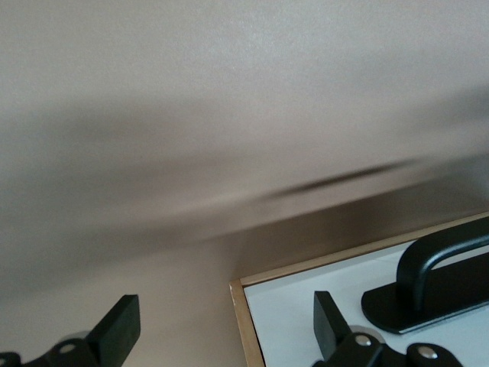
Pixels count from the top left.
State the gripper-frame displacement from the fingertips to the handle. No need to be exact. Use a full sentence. Using the gripper's own axes, the move from the fingertips to the handle is 16 cm right, 1 cm up and 6 cm forward.
